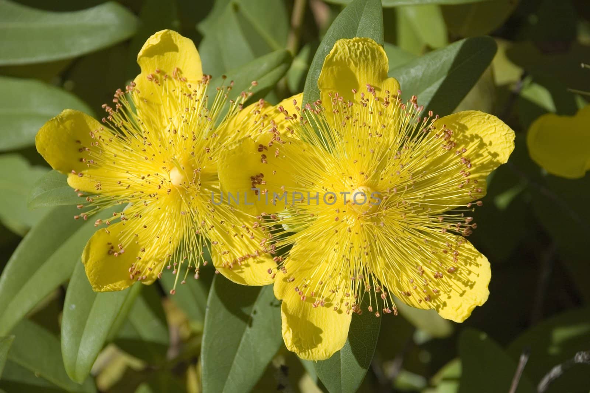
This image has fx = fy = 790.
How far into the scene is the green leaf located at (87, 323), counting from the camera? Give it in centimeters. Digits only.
19.6
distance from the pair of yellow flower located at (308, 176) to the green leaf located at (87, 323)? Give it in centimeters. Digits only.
6.6
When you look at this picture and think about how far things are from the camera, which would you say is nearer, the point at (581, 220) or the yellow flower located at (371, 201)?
yellow flower located at (371, 201)
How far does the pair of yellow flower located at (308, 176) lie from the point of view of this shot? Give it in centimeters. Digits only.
18.9
